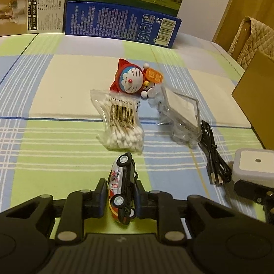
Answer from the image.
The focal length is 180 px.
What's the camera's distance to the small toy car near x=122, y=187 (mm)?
Approximately 141 mm.
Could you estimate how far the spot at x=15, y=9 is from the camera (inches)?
Approximately 11.1 in.
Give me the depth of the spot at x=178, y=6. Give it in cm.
Approximately 36.3 cm.
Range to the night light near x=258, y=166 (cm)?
Approximately 17.7 cm.
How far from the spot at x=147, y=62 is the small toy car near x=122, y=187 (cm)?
Approximately 30.3 cm.
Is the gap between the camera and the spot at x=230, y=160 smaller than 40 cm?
Yes.
